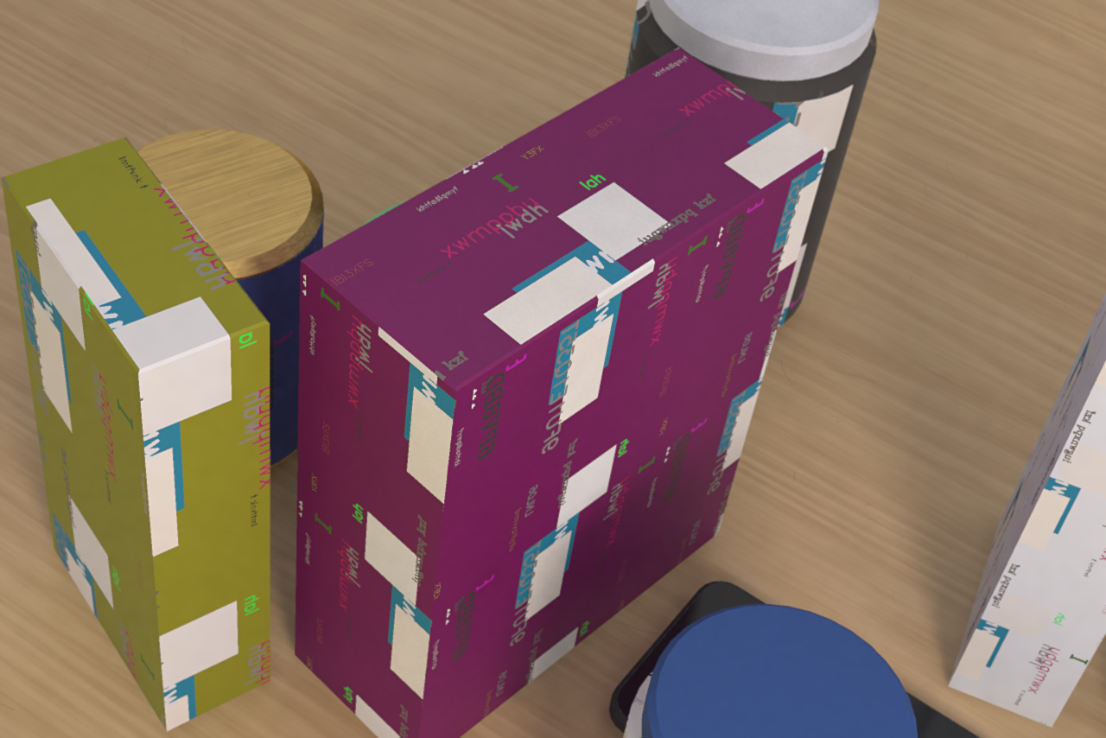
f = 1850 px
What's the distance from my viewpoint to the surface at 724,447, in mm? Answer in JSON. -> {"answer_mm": 634}
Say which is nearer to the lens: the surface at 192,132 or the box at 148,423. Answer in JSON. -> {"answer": "box at 148,423"}
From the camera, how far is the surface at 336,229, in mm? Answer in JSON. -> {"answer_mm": 773}
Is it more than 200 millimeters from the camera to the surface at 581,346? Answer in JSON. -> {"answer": true}
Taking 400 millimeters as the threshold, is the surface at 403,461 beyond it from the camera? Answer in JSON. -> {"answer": true}
